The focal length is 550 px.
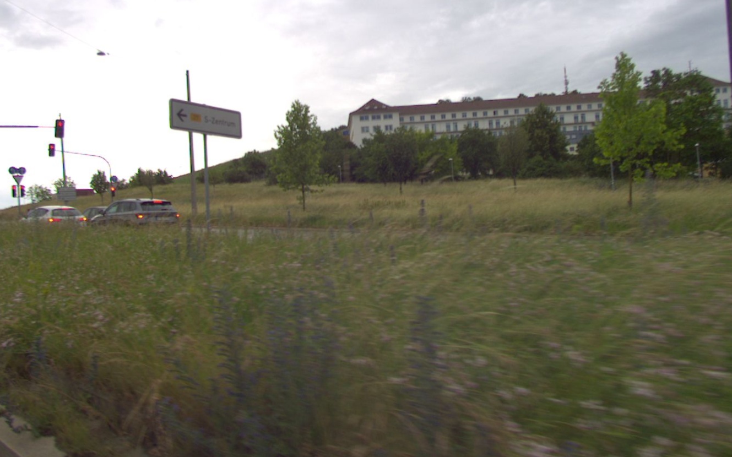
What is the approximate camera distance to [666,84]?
5546cm

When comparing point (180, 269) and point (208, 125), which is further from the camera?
point (208, 125)

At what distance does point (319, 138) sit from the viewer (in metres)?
38.7

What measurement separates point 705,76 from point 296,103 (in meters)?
41.9

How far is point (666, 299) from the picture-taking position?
349cm

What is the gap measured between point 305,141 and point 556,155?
176 feet

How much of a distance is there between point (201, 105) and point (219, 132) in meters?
0.68

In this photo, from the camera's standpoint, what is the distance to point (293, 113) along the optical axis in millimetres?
37852

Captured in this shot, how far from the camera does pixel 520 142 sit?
47658 mm

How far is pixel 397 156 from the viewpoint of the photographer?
2027 inches

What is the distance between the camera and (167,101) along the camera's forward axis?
1052 cm

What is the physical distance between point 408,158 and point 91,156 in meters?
28.2

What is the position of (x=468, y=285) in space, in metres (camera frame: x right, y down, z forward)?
(1.11, 0.60, 6.03)

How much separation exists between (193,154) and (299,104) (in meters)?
8.58

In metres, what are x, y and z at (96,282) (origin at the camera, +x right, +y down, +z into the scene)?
(-3.62, 0.71, 7.26)

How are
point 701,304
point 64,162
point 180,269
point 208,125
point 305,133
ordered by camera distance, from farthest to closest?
point 64,162 → point 305,133 → point 208,125 → point 180,269 → point 701,304

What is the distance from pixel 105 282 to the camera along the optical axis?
748 cm

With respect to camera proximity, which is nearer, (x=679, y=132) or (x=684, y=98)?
(x=679, y=132)

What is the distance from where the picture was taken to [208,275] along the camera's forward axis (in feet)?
23.2

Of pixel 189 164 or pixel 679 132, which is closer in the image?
pixel 679 132

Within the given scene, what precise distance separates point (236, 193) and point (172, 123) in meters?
64.9

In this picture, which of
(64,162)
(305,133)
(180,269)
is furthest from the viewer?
(64,162)

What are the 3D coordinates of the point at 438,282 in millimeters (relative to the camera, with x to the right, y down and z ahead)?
(718, 520, 5562)
